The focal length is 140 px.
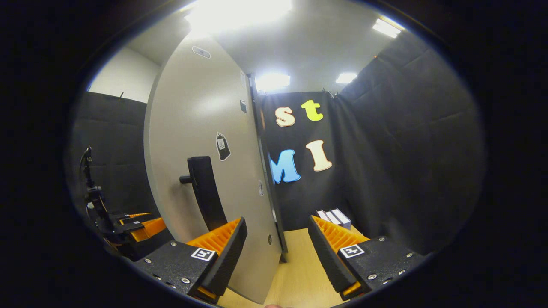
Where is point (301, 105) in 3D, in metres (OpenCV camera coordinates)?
(0.271, -0.592, 1.258)

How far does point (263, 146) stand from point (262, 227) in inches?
10.53

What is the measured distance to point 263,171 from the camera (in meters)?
0.42

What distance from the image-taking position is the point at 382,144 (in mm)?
688

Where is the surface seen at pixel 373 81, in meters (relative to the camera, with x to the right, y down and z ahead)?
(0.682, -0.592, 0.603)

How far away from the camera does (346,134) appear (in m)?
1.02

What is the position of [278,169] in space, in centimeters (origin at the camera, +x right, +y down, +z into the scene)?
(2.9, 10.1, 100.2)

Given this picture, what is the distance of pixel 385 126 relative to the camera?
2.098 feet

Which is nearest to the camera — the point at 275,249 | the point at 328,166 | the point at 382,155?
the point at 275,249

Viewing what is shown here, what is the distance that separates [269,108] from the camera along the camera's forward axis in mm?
1245

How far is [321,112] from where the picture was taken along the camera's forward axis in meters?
1.21

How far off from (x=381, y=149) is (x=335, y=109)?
2.131 feet

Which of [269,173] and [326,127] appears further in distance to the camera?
[326,127]

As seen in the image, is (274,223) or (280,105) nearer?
(274,223)

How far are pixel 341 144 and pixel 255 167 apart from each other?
0.93 meters

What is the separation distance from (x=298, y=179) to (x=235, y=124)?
791 mm

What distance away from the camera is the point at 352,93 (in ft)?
2.92

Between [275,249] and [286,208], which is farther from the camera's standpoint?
[286,208]

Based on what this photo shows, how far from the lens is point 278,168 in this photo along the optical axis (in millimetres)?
1003

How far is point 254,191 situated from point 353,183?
2.867 ft

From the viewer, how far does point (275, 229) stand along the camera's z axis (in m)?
0.41

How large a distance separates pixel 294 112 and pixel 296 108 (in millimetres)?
55

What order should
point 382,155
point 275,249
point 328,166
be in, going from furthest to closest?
point 328,166 → point 382,155 → point 275,249
